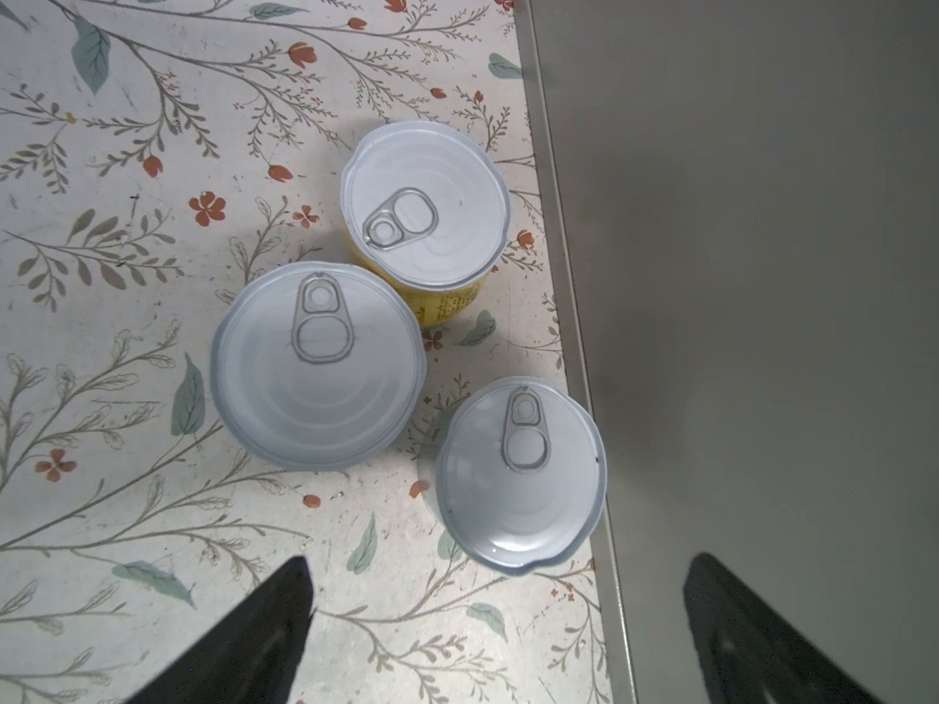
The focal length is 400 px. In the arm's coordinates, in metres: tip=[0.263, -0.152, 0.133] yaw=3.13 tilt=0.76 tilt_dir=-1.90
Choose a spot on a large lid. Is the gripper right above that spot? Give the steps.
Large lid: pixel (519, 460)
Where the gripper would land: (448, 536)
Error right in the picture: about 0.030 m
Error up in the picture: about 0.025 m
Picture right, in the arm's axes = (cos(yaw), sin(yaw)) = (cos(3.13), sin(3.13)) = (-1.000, 0.012)
Picture up, in the arm's axes = (-sin(yaw), cos(yaw)) = (-0.012, -1.000)
Move = error right * picture right + error up * picture up = 0.030 * (-1.000, 0.012) + 0.025 * (-0.012, -1.000) = (-0.030, -0.025) m
Goal = tip + move = (0.263, -0.152) + (-0.030, -0.025) = (0.233, -0.177) m
Length of the move = sqrt((-0.030)^2 + (-0.025)^2) = 0.039 m
Lined up (within 0.02 m)? 0.039 >= 0.02, so no
